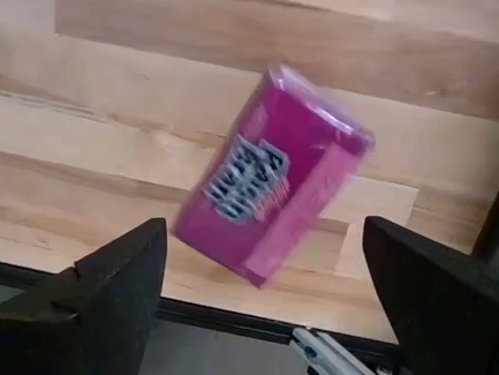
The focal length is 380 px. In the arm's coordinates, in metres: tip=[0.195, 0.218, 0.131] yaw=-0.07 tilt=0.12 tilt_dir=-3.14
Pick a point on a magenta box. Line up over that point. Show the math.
Magenta box: pixel (294, 149)
Where the gripper would land: (271, 198)
Offset right in the picture ~ 0.007 m
Offset up in the picture ~ 0.018 m
Picture right, in the arm's axes = (cos(yaw), sin(yaw)) = (cos(-0.07), sin(-0.07)) = (0.998, -0.070)
Picture up, in the arm's axes = (-sin(yaw), cos(yaw)) = (0.070, 0.998)
Move = offset right * picture right + offset up * picture up = 0.007 * (0.998, -0.070) + 0.018 * (0.070, 0.998) = (0.008, 0.017) m
New position = tip + move = (0.195, 0.218) + (0.008, 0.017) = (0.203, 0.235) m
Length of the move = sqrt(0.008**2 + 0.017**2) = 0.019 m
Lined up before the move (within 0.02 m)? 0.019 < 0.02, so yes
